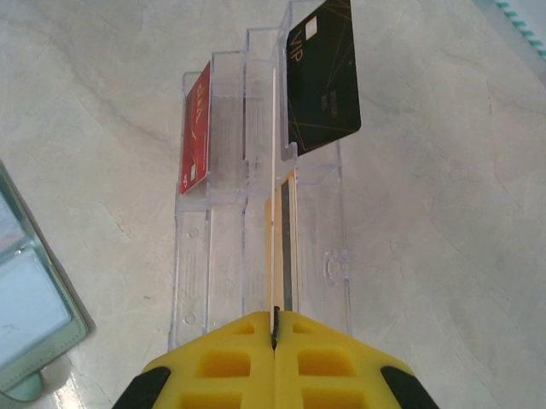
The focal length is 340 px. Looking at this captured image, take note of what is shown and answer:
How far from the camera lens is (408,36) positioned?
11.72 inches

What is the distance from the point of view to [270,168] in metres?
0.27

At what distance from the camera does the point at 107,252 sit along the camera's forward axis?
0.25 meters

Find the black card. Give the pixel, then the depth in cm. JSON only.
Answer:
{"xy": [323, 76], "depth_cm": 17.3}

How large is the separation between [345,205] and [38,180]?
23.9 cm

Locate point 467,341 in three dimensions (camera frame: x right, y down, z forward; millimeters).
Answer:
(142, 97, 237)

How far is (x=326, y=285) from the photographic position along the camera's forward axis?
0.802ft

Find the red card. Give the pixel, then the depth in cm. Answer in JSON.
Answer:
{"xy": [194, 127], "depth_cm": 24.4}

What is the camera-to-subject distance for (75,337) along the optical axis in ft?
0.75

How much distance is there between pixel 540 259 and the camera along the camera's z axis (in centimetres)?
25.3

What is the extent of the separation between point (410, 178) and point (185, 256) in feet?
0.61

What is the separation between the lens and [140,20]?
0.30 m

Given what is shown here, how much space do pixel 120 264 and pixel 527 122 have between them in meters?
0.35

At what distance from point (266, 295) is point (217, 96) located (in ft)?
0.54

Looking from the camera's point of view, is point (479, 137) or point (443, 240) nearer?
point (443, 240)

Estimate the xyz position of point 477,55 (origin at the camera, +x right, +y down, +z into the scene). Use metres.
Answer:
(0.185, -0.133, 0.295)

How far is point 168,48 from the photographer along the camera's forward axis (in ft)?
0.95

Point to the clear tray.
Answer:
(334,256)

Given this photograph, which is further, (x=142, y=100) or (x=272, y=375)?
(x=142, y=100)

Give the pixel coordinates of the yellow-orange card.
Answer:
[270, 247]

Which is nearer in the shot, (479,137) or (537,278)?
(537,278)
